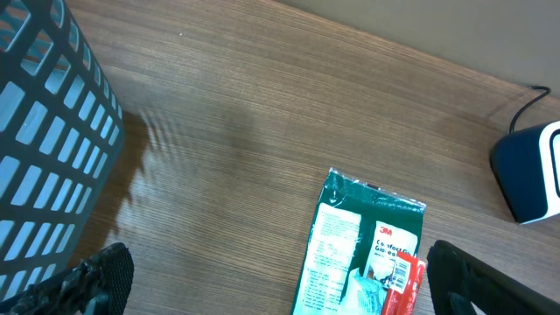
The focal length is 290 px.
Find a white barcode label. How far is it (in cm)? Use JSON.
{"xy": [401, 270], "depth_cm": 33.2}
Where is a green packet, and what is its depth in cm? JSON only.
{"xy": [366, 224], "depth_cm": 34.2}
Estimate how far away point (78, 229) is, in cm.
28.6
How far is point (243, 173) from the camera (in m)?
0.353
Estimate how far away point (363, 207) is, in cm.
35.0
